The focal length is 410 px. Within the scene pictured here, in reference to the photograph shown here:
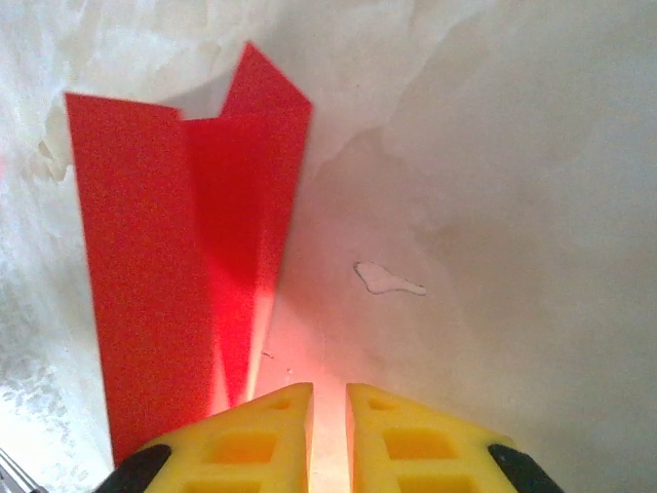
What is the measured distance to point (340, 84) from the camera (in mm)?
80

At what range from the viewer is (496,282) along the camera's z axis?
71 millimetres

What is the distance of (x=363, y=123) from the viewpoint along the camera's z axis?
7.9 cm

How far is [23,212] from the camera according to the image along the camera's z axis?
22.2 cm

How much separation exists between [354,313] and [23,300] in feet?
0.910

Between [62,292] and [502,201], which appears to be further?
[62,292]

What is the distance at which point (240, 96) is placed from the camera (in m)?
0.096

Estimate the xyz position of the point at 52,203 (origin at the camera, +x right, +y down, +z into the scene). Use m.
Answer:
(-0.132, -0.023, 0.191)

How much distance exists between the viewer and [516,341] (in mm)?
71

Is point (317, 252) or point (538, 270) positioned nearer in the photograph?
point (538, 270)

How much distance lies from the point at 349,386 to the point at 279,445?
2.5 centimetres

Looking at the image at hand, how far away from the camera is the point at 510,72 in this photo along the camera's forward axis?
61 mm

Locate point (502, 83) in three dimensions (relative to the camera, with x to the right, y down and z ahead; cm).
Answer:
(2.7, -2.6, 6.2)

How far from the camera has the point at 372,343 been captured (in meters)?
0.092

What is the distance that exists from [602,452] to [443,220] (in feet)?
0.155

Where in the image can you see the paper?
(133, 257)

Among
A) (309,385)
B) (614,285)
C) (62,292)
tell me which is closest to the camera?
(614,285)

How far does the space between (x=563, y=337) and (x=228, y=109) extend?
0.087 meters
